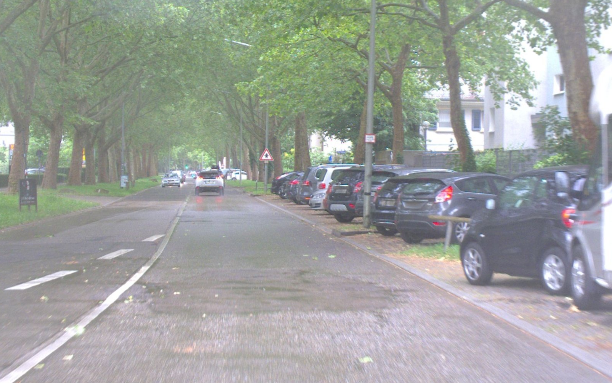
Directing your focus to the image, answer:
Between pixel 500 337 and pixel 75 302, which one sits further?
pixel 75 302

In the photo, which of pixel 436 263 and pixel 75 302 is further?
pixel 436 263

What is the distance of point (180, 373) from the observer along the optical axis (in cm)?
1006

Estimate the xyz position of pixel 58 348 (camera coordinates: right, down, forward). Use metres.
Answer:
(-2.16, 1.36, 11.50)

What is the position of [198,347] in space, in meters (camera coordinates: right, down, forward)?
(-0.94, 1.36, 11.55)

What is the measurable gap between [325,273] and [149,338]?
806cm

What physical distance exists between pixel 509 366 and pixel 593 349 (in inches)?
46.0

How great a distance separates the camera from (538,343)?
11.9 meters

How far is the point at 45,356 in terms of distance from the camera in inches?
437

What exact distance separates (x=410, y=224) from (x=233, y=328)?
14.1 metres

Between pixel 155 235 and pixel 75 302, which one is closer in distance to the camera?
pixel 75 302

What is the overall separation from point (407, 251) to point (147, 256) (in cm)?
497

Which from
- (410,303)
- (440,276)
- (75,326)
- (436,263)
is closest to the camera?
(75,326)

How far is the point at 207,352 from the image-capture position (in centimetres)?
1148

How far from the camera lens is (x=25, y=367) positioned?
1051cm

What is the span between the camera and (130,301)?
15885 mm

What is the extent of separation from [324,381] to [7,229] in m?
26.8

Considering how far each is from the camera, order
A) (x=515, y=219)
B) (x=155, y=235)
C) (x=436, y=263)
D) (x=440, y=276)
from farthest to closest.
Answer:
1. (x=155, y=235)
2. (x=436, y=263)
3. (x=440, y=276)
4. (x=515, y=219)

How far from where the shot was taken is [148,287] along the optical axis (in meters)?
17.5

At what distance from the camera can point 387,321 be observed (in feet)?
45.4

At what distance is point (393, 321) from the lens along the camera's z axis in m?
13.8

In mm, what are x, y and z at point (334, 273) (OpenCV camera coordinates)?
(429, 1241, 20216)

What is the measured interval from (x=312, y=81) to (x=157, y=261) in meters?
41.8
